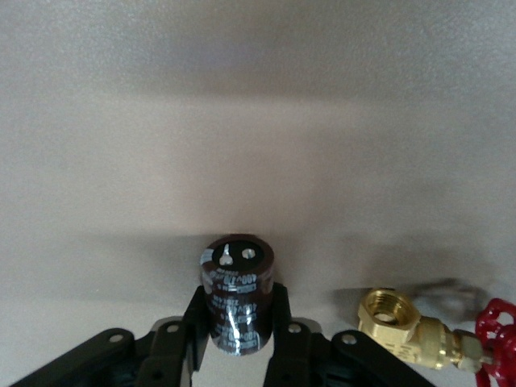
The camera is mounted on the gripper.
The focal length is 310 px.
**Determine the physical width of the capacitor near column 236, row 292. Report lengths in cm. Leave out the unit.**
2.8

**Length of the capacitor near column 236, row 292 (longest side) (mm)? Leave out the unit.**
52

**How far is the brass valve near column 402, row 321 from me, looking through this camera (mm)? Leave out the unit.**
141

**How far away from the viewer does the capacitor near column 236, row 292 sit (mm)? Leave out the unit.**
121

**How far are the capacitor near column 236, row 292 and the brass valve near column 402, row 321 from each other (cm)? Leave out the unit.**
7.9

